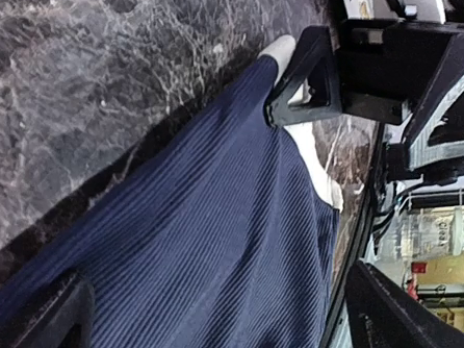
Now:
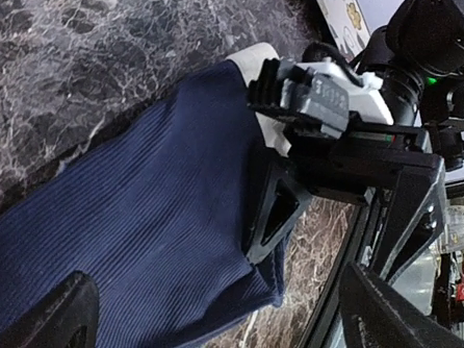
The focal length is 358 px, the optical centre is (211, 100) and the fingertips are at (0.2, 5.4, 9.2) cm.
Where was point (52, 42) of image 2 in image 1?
[82, 22]
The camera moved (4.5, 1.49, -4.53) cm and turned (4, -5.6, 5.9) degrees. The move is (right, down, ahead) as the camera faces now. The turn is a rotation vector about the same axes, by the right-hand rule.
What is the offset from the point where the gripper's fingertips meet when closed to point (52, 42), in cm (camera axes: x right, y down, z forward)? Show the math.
Same point in image 1: (82, 22)
Lens distortion: too large to triangulate
Depth ≈ 16.5 cm
Right of the camera ≈ -7.9 cm
Down from the camera ≈ -2.9 cm
From the fingertips = (right, down, depth) - fingertips = (-7.9, -2.9, 16.5) - (0.2, 5.4, 9.2) = (-8.1, -8.3, 7.3) cm
Between the fingers? no
